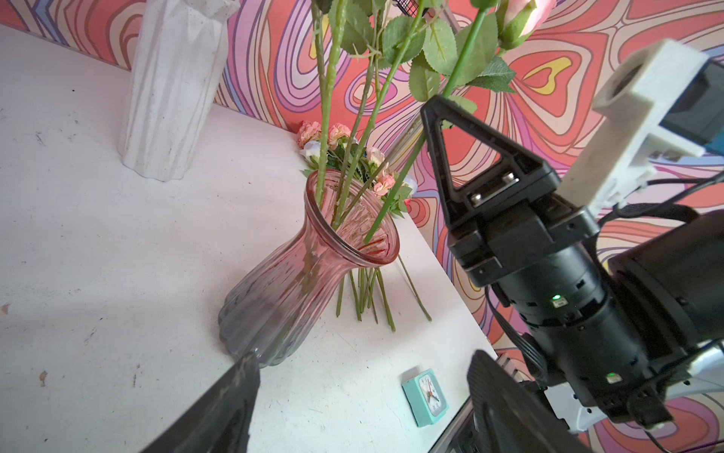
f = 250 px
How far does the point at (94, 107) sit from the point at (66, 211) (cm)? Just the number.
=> 18.6
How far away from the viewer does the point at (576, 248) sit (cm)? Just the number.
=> 15.3
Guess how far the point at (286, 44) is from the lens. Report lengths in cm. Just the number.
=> 57.5
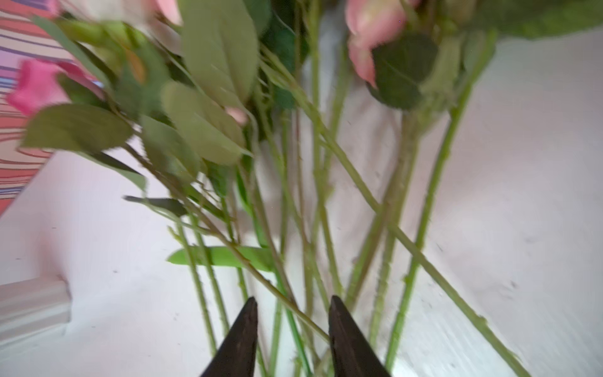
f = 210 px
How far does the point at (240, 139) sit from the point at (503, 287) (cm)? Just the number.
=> 18.1
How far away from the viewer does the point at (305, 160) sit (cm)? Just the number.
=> 17.9
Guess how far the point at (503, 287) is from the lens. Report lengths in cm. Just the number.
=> 12.5
